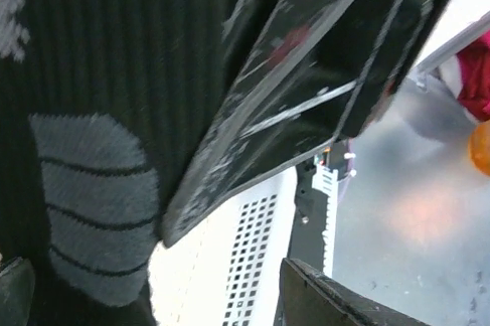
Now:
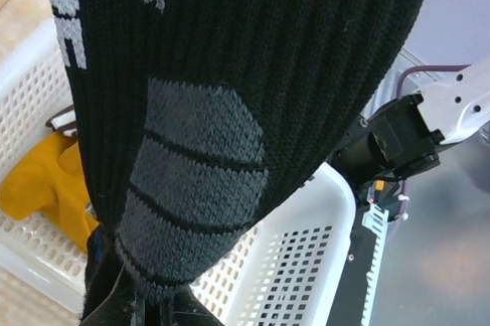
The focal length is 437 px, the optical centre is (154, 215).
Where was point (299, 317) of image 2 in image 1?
[255, 283]
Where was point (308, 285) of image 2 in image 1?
[261, 253]
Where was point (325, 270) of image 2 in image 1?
[273, 236]
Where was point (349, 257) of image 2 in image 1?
[301, 219]
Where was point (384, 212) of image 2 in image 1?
[333, 172]
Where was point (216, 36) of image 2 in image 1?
moved
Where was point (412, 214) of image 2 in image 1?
[360, 170]
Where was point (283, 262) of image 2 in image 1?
[238, 235]
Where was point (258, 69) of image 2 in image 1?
moved
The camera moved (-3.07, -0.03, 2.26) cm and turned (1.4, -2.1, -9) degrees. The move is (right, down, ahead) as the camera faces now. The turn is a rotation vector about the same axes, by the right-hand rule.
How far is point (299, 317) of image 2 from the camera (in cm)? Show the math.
In image 1: (255, 283)
Lens distortion: small
With the camera's turn undone = (255, 283) rotated by (-1.4, 2.1, 9) degrees = (260, 311)
Parallax in x = 260 - 299 = -39 px
Pixels from centre = 260 - 154 = 106 px
Depth = (focal length * move right - pixels from centre * move ahead) / parallax = (437 * (-3.07) - 106 * 2.26) / (-39) = (-1341.59 - 239.56) / (-39) = -1581.15 / (-39) = 40.5 cm
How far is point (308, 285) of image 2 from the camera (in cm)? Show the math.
In image 1: (261, 253)
Lens distortion: small
With the camera's turn undone = (261, 253) rotated by (-1.4, 2.1, 9) degrees = (270, 282)
Parallax in x = 270 - 308 = -38 px
Pixels from centre = 270 - 154 = 116 px
Depth = (focal length * move right - pixels from centre * move ahead) / parallax = (437 * (-3.07) - 116 * 2.26) / (-38) = (-1341.59 - 262.16) / (-38) = -1603.75 / (-38) = 42.2 cm
